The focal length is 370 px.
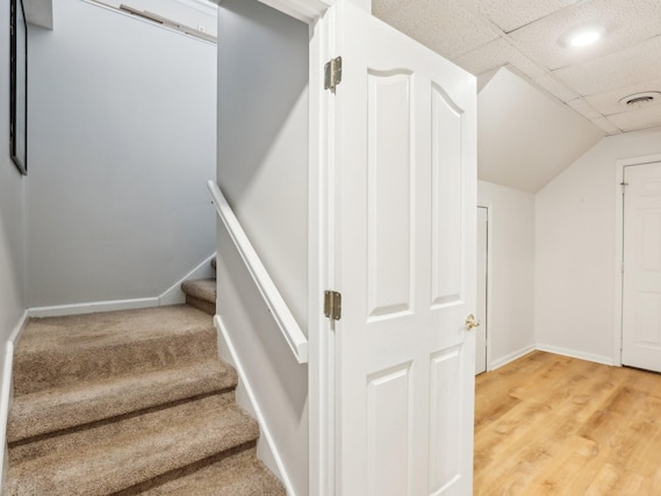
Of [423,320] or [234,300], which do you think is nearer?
[423,320]

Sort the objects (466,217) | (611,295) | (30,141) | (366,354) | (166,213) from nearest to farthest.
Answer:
(366,354) → (466,217) → (30,141) → (166,213) → (611,295)

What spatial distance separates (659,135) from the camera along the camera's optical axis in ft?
11.0

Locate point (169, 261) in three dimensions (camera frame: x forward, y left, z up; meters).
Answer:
(3.12, 1.33, -0.11)

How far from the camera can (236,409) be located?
1.87m

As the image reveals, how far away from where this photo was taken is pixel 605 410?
2.71 m

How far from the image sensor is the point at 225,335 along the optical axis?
6.73ft

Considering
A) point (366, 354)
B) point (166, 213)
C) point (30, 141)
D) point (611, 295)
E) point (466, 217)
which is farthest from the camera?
point (611, 295)

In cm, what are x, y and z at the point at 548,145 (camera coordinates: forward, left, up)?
(338, -205, 96)

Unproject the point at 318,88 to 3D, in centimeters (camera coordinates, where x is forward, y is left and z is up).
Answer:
(127, 4, 54)

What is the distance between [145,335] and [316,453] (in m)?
1.25

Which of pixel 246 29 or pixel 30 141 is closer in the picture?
pixel 246 29

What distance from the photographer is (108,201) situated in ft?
9.46

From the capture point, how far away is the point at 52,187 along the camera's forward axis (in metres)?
2.67

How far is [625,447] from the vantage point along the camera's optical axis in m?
2.22

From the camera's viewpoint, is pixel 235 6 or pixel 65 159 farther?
pixel 65 159

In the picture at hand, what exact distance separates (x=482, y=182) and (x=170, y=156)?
9.14ft

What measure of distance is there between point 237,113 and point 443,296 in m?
1.36

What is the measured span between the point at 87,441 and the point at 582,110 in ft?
13.0

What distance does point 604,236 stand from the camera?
372cm

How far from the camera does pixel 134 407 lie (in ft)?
5.53

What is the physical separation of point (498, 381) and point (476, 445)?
3.89ft

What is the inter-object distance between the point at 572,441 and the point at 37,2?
4.32m
